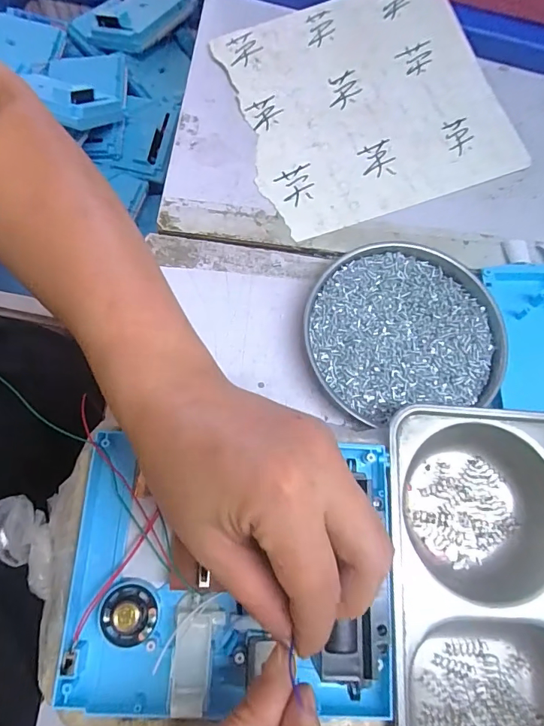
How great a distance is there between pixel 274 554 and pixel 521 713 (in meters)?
0.214

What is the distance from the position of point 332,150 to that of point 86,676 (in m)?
0.389

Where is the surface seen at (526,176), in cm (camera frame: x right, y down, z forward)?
(21.3, -15.6, 37.1)

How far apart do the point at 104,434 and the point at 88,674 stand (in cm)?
11.8

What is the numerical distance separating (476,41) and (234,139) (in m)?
0.244

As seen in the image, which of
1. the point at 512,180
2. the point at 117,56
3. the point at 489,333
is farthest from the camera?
the point at 117,56

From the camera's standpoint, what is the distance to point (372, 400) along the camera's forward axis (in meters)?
0.297

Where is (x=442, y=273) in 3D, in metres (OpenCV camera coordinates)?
(0.125, -0.066, 0.325)

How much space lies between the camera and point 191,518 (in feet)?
0.562

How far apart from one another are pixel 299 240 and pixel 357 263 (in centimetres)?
5.0

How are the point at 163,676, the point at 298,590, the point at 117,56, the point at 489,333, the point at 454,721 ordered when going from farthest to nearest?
the point at 117,56 > the point at 489,333 > the point at 454,721 > the point at 163,676 > the point at 298,590

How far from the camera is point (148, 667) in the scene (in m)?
0.223

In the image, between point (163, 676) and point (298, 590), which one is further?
point (163, 676)

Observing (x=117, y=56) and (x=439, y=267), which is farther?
(x=117, y=56)

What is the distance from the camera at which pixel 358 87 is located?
0.381 m

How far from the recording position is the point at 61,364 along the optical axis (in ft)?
1.293

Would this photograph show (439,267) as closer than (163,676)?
No

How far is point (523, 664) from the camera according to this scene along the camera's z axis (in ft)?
0.849

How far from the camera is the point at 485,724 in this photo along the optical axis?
0.249 m

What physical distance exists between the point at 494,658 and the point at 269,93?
440 millimetres

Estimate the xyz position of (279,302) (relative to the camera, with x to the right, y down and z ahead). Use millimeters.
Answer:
(6, -45, 327)

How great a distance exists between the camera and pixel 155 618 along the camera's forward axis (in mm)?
226

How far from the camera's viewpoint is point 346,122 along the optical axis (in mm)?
374
